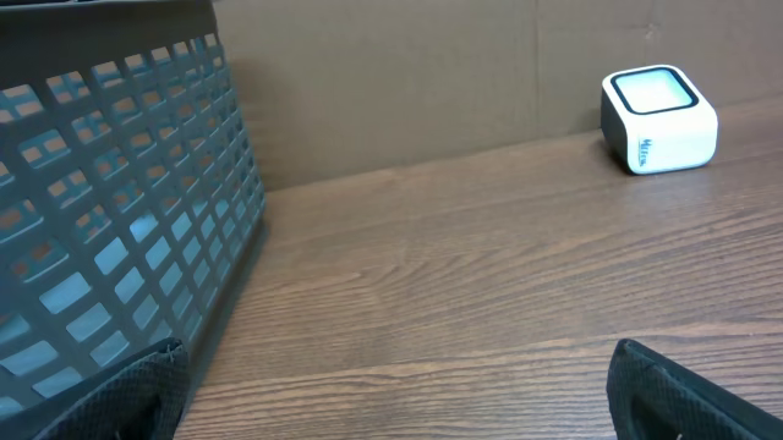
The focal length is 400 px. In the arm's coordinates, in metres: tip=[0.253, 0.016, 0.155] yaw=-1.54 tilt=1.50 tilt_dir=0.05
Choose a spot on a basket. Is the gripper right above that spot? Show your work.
Basket: at (131, 188)
Going straight down, the gripper lands: below the picture
Error right in the picture ≈ -0.181 m
Error up in the picture ≈ 0.174 m
Picture right, in the arm's axes = (cos(yaw), sin(yaw)) = (cos(-1.54), sin(-1.54)) = (0.031, -1.000)
Picture up, in the arm's axes = (-sin(yaw), cos(yaw)) = (1.000, 0.031)
Move = error right × picture right + error up × picture up = -0.181 × (0.031, -1.000) + 0.174 × (1.000, 0.031) = (0.168, 0.186) m
Target = tip + move = (0.253, 0.016) + (0.168, 0.186) = (0.421, 0.202) m
Length of the move = √(0.168² + 0.186²) = 0.251 m
Lined up (within 0.02 m)? 0.251 ≥ 0.02, so no
